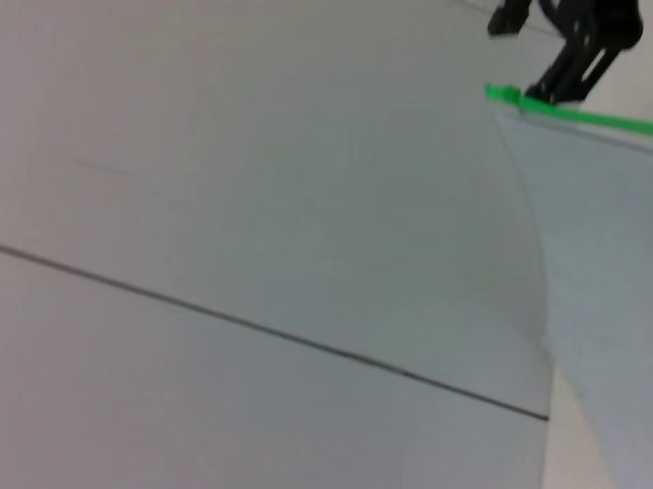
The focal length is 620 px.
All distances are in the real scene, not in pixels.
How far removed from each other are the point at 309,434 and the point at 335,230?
15.9cm

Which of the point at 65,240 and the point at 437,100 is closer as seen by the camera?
the point at 65,240

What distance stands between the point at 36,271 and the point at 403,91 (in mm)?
340

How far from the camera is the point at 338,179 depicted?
1.697 ft

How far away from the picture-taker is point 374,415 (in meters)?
0.455

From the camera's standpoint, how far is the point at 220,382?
44.3cm

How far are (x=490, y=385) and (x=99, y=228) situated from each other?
1.044ft

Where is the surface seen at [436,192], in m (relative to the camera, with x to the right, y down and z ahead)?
(0.099, -0.047, 0.528)

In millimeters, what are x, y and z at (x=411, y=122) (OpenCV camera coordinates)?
(81, -110, 551)

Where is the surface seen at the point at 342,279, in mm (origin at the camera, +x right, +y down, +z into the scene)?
(18, 26, 486)

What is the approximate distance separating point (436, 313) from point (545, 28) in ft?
1.070

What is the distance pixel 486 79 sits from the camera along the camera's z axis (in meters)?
0.582

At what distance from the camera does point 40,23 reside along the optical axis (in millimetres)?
526

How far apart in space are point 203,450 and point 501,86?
0.411 metres

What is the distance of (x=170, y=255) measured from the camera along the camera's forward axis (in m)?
0.471

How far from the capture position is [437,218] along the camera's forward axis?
519 mm

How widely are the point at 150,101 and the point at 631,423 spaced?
0.425 metres

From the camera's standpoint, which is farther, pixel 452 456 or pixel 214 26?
pixel 214 26

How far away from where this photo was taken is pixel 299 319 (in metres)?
0.469

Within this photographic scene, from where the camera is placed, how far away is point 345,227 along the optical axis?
50.2 cm

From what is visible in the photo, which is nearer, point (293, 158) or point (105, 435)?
point (105, 435)
